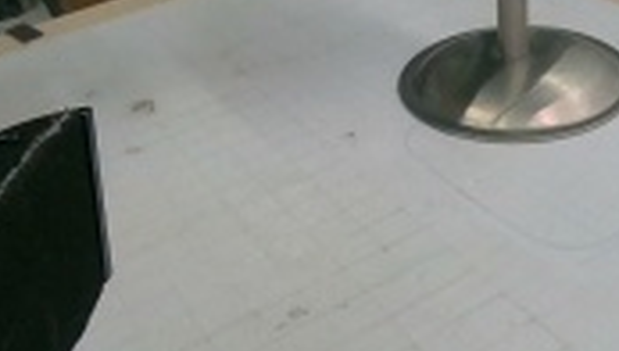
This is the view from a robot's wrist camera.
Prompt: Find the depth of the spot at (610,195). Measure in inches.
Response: 15.2 in.

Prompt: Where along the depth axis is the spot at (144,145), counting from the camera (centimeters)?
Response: 49.7 cm.

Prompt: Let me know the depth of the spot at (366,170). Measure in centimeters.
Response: 43.6 cm.

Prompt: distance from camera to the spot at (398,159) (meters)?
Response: 0.440 m.

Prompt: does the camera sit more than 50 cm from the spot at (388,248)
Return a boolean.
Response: False

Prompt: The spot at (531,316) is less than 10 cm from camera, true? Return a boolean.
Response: False

